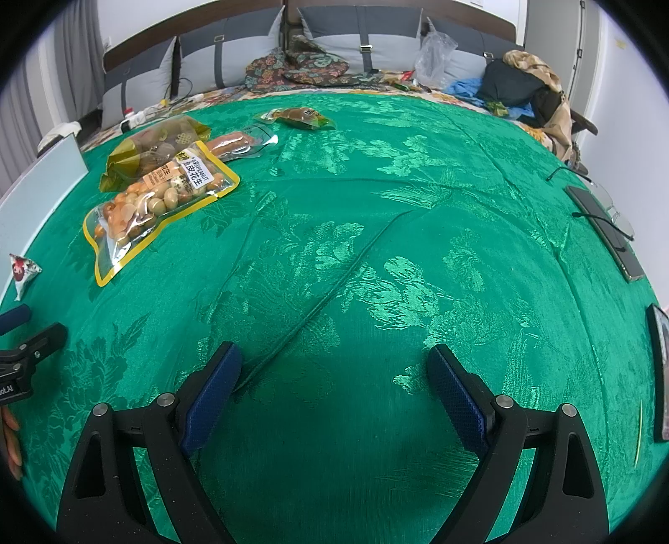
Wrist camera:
- I'd like the distance from the camera to point (490, 220).
A) 17.8 centimeters B) 28.4 centimeters
- A
- Quick one: point (421, 276) nearer the lens than point (194, 218)?
A) No B) Yes
- B
- Guess how far point (247, 350) is from the lens.
A) 8.2 centimeters B) 11.9 centimeters
- B
